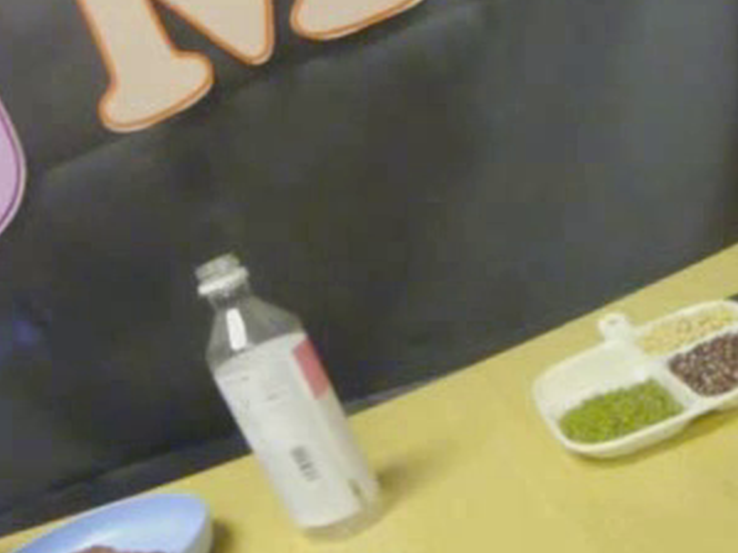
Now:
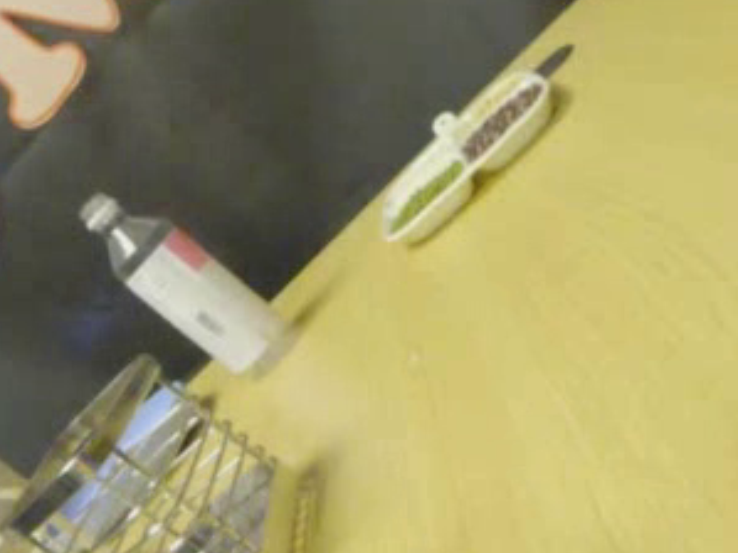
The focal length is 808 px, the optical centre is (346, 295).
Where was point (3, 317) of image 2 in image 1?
out of view
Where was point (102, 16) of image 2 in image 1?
[252, 43]
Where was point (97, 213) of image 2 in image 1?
[217, 280]
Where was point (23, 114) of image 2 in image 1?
[113, 111]
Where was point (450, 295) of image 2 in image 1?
[683, 549]
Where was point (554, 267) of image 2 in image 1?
out of view
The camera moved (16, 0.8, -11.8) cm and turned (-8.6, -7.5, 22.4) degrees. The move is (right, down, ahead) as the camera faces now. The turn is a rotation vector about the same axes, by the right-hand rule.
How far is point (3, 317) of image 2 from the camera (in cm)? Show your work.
Same point in image 1: out of view, so can't triangulate
Depth by eye ≈ 100.8 cm
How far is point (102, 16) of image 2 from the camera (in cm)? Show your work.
Same point in image 1: (252, 43)
Lens distortion: too large to triangulate
Depth by eye ≈ 86.1 cm
